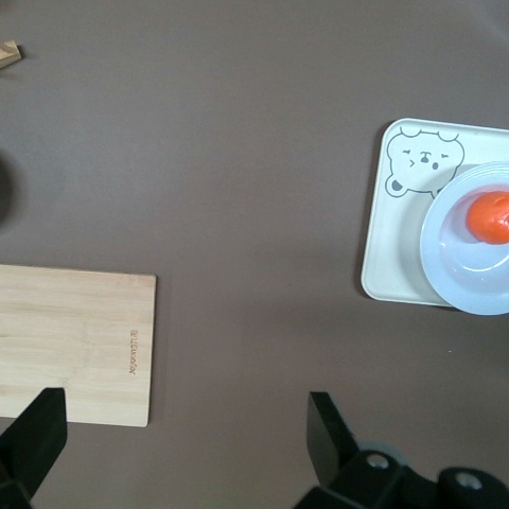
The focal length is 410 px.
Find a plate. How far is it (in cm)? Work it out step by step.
Location: (481, 278)
Edge pixels: (484, 164), (484, 314)
Size in the image = 314 - 164 = 150 px
True size: about 21.9 cm
Distance = focal length * true size / size in the image = 410 * 21.9 / 150 = 59.9 cm
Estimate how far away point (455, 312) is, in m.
0.627
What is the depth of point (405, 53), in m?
0.575
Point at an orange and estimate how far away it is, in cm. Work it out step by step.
Location: (501, 214)
Edge pixels: (498, 191), (498, 243)
Size in the image = 243 - 191 = 52 px
True size: about 7.2 cm
Distance = focal length * true size / size in the image = 410 * 7.2 / 52 = 56.8 cm
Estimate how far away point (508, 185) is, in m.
0.598
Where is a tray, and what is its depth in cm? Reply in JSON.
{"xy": [423, 153], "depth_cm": 59.3}
